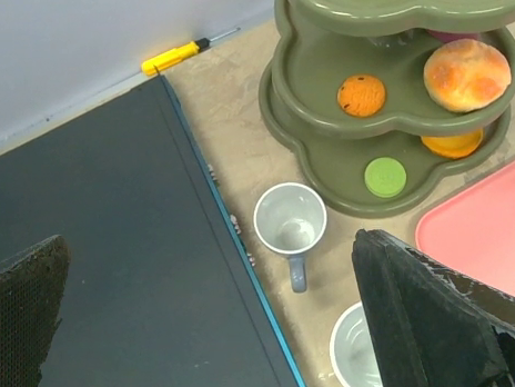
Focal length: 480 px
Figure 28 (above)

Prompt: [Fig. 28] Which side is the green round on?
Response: Right

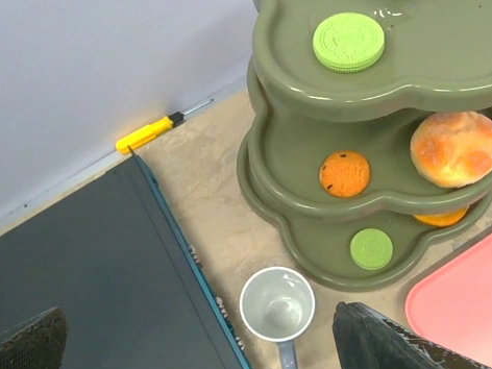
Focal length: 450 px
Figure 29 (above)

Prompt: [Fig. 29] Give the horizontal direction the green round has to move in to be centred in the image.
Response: Left

